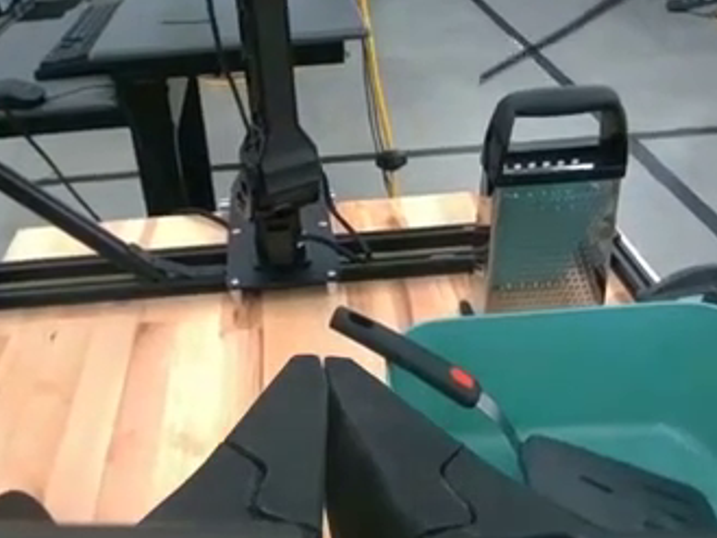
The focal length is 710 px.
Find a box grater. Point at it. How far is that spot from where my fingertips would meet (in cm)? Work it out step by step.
Where the fingertips would meet: pixel (333, 386), depth ≈ 10.9 cm
Box grater: pixel (548, 205), depth ≈ 61.4 cm
Ahead = object depth - fingertip depth = 61.4 - 10.9 = 50.5 cm
Right of the fingertips ≈ 23.7 cm
Down from the fingertips ≈ -7.2 cm
Straight-line distance = sqrt(ahead^2 + right^2 + down^2) = sqrt(50.5^2 + 23.7^2 + (-7.2)^2) = 56.2 cm
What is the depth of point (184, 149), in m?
1.34
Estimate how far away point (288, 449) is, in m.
0.07
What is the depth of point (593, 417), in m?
0.58
